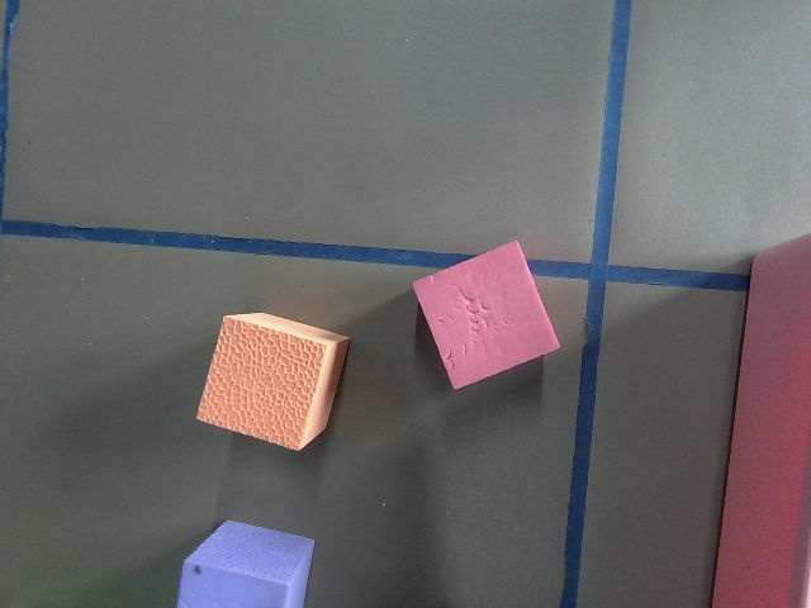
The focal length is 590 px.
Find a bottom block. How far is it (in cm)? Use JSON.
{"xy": [246, 566], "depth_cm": 32.8}
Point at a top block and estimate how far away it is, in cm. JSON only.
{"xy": [483, 307], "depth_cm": 30.7}
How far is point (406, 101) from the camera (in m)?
0.37
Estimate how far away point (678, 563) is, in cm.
35.4
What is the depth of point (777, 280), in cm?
31.2
